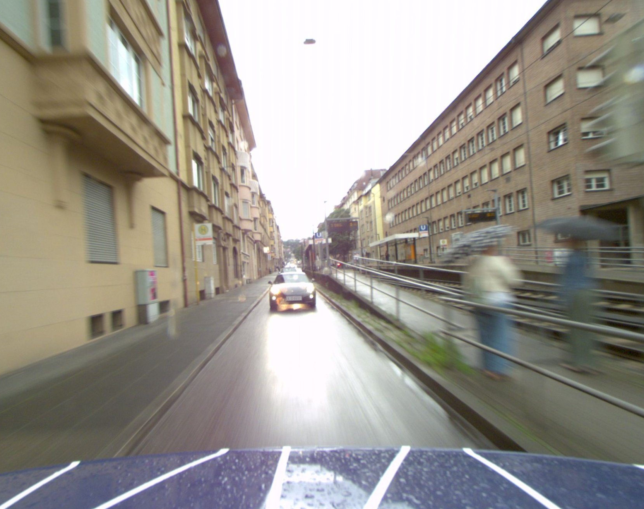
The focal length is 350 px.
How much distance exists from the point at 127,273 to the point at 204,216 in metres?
7.98

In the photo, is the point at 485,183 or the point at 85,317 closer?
the point at 85,317

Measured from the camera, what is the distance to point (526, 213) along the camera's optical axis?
1163 inches

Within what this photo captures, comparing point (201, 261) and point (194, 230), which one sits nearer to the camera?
point (194, 230)

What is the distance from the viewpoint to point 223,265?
20995mm

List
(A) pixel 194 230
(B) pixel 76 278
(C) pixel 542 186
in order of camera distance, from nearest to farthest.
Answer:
(B) pixel 76 278 → (A) pixel 194 230 → (C) pixel 542 186

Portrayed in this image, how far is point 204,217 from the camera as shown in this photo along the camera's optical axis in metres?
16.3

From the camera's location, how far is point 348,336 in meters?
8.10

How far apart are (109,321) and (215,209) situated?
39.1 feet

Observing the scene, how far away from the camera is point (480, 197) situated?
36.1m

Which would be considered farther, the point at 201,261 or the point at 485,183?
the point at 485,183

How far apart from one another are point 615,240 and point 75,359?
830 cm

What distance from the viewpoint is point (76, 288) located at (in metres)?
6.57

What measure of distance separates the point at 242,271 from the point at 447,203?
2589cm

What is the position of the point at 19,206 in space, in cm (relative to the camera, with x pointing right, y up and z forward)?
(-492, 78, 529)

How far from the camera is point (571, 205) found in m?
25.1

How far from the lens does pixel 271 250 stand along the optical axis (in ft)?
229

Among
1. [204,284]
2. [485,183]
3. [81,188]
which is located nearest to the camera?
[81,188]

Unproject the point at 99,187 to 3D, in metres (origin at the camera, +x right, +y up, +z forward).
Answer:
(-5.27, 1.57, 7.88)

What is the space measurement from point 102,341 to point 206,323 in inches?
115

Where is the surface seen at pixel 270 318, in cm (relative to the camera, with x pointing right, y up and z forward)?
(-173, -208, 1117)

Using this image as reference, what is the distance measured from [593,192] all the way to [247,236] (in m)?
27.5

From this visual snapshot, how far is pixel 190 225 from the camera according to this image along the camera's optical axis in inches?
593
